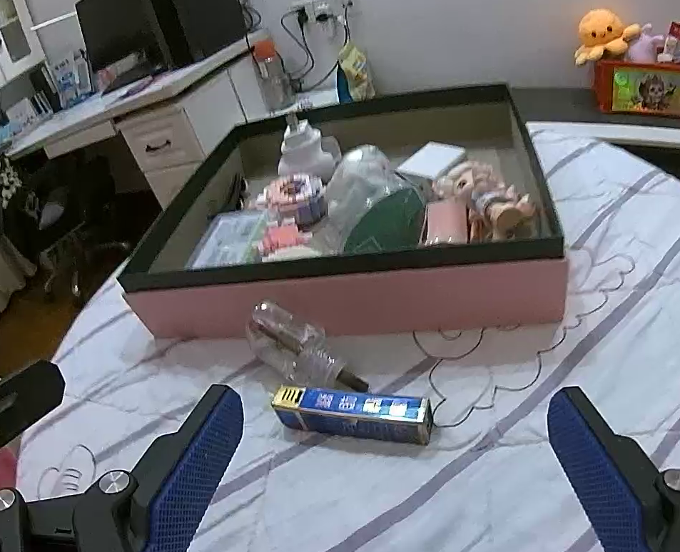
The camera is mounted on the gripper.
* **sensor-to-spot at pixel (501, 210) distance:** 0.241 m.
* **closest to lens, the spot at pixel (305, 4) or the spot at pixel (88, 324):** The spot at pixel (88, 324).
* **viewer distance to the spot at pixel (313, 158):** 0.370 m.
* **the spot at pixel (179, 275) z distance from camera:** 0.259 m.
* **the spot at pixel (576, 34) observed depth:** 1.053 m.
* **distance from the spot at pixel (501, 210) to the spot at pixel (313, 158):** 0.185 m.
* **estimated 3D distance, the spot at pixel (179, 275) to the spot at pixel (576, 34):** 1.351 m.
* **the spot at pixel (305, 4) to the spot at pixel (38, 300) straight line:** 1.918 m.
